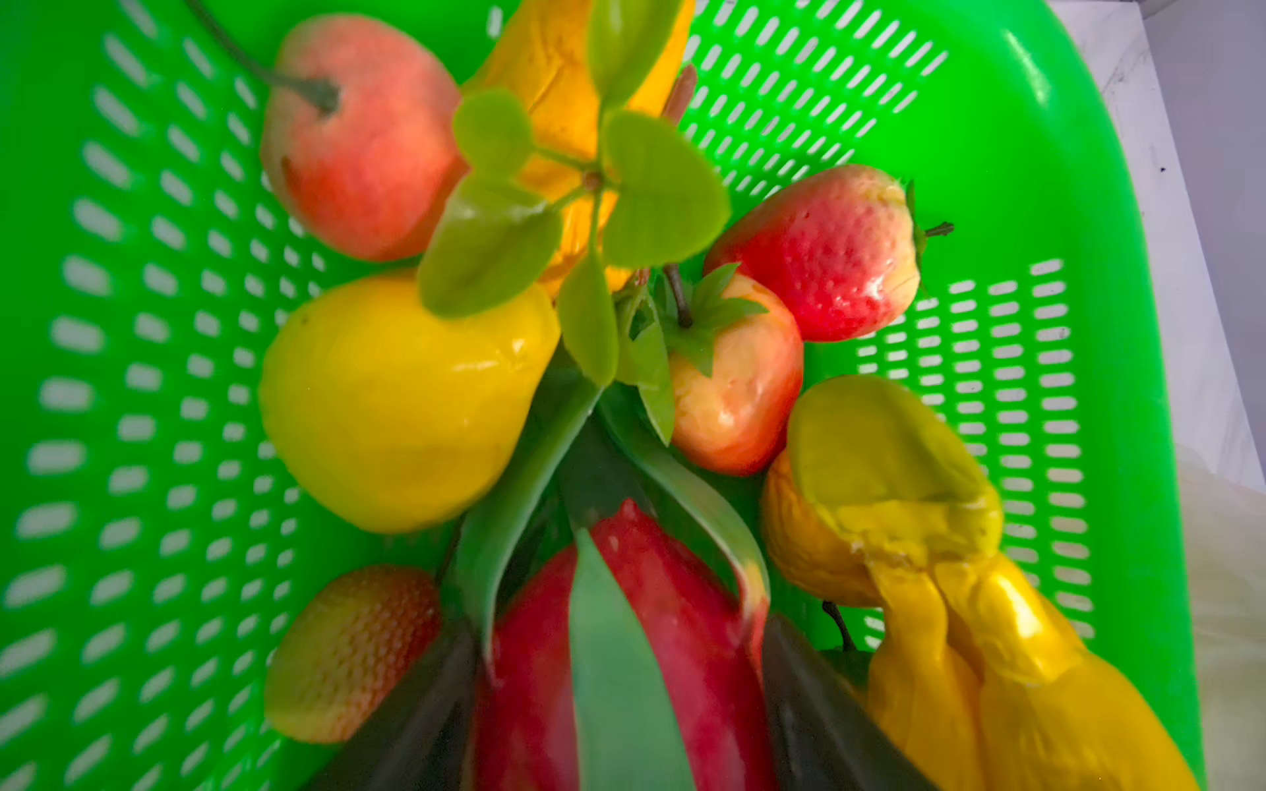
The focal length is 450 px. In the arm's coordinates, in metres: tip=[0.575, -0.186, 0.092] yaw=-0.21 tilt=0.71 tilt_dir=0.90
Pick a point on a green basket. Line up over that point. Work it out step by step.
Green basket: pixel (169, 545)
Going straight down, the gripper lands at: (617, 647)
Error right in the picture ~ -0.088 m
Error up in the picture ~ 0.021 m
Picture right, in the arm's axes = (cos(yaw), sin(yaw)) = (cos(-0.21), sin(-0.21)) = (0.978, -0.208)
Picture up, in the arm's axes = (-sin(yaw), cos(yaw)) = (0.208, 0.978)
Move = error right * picture right + error up * picture up = -0.088 * (0.978, -0.208) + 0.021 * (0.208, 0.978) = (-0.082, 0.039) m
Target = tip + move = (0.575, -0.186) + (-0.082, 0.039) = (0.493, -0.147) m
Distance to move = sqrt((-0.082)**2 + 0.039**2) = 0.091 m
Already lined up (within 0.02 m)? 0.091 >= 0.02, so no
